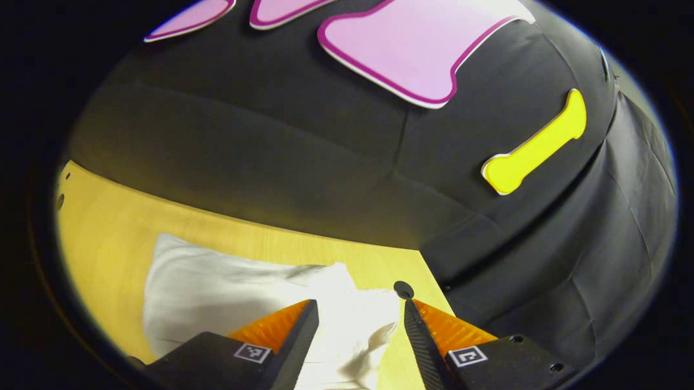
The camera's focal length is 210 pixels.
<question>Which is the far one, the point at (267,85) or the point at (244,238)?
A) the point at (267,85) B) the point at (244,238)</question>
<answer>B)</answer>
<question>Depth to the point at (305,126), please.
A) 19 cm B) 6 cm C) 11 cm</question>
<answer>A)</answer>
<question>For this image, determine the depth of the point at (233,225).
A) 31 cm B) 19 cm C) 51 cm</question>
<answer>A)</answer>
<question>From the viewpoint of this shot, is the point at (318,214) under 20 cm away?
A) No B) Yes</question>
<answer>A)</answer>
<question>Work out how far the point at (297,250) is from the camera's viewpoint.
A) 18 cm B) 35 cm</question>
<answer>B)</answer>
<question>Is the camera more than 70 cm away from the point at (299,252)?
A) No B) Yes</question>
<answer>A)</answer>
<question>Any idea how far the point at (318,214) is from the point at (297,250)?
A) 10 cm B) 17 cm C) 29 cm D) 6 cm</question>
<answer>A)</answer>
